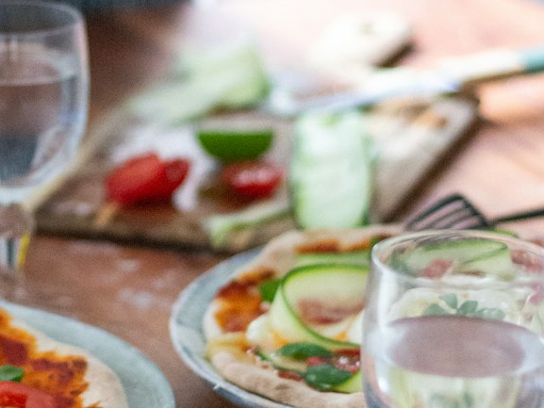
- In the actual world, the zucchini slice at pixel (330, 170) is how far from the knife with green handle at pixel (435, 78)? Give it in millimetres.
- My estimate is 238mm.
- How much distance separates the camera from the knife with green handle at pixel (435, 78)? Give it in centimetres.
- It's roughly 158.4cm from the lens.
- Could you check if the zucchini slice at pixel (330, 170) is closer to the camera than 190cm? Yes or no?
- Yes
